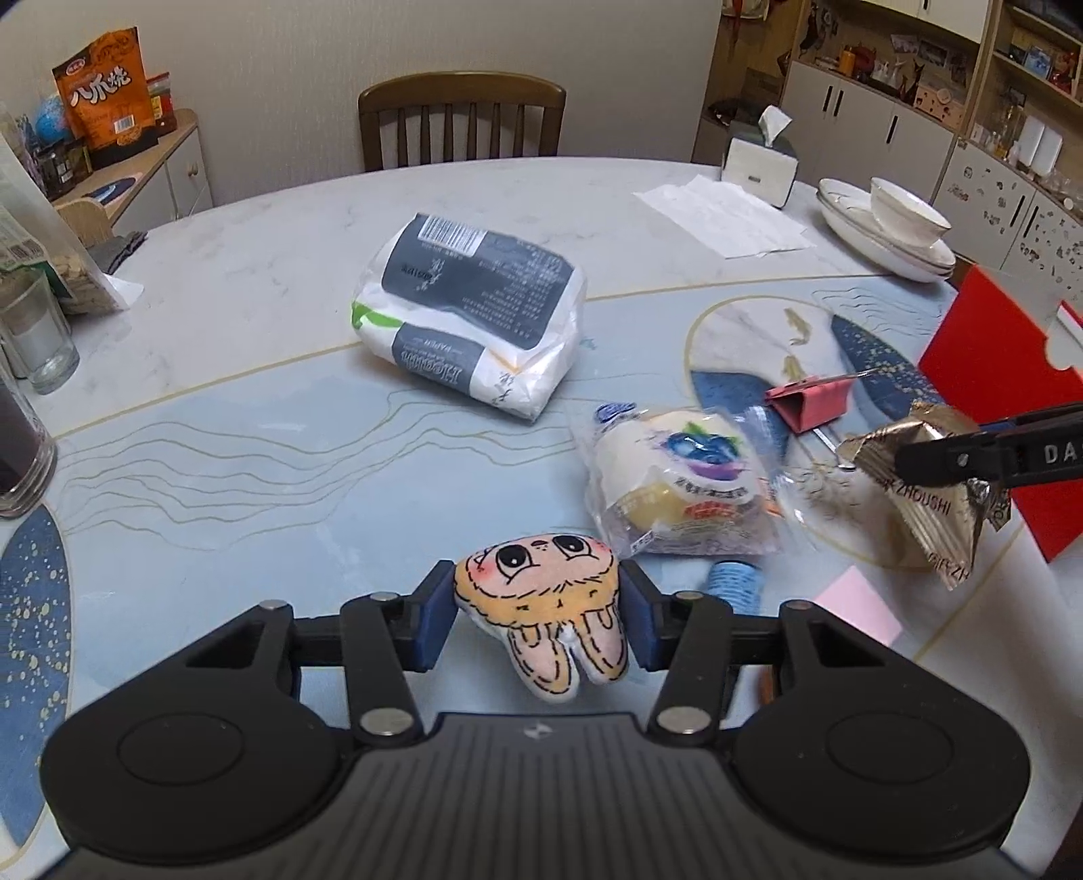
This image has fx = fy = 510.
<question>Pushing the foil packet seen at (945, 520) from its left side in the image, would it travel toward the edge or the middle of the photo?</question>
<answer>The edge</answer>
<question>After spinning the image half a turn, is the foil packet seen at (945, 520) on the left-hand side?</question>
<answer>Yes</answer>
